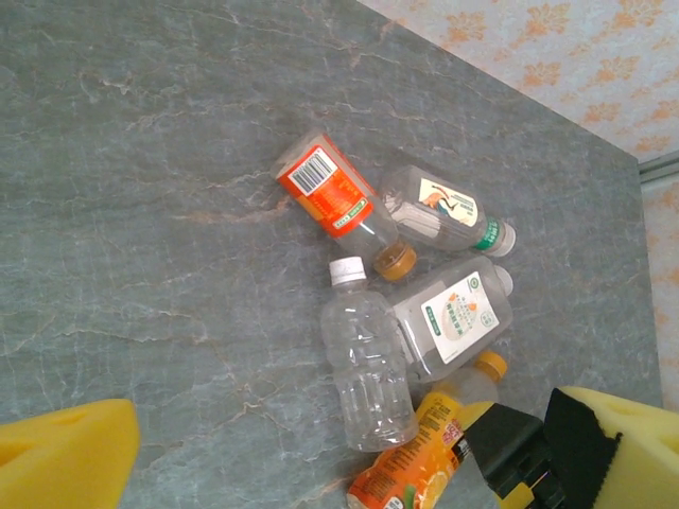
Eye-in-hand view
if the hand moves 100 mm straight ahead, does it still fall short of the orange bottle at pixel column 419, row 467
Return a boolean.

True

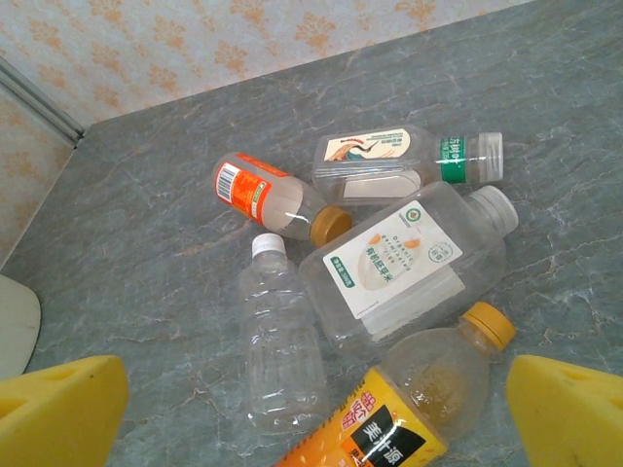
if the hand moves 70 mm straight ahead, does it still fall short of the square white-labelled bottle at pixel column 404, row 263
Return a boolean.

True

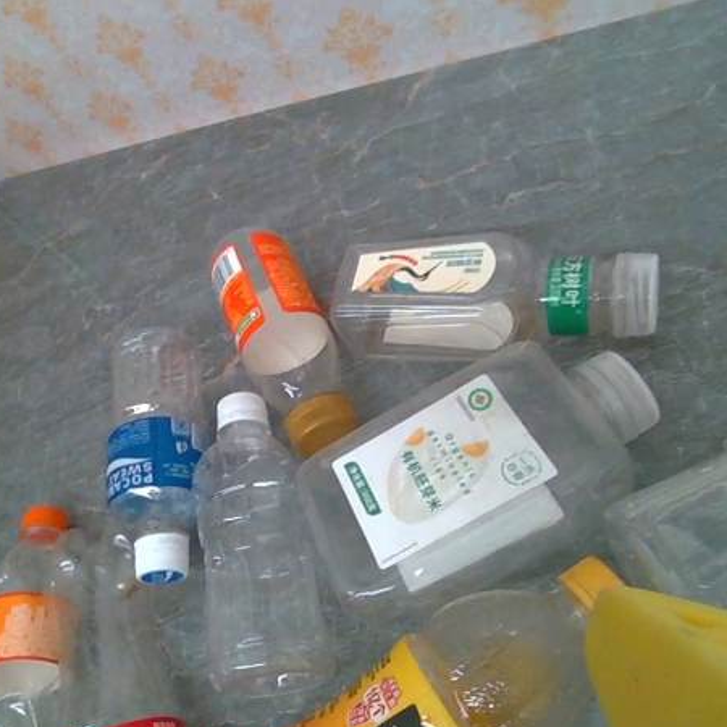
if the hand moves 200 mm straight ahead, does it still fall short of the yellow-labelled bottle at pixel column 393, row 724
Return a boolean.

False

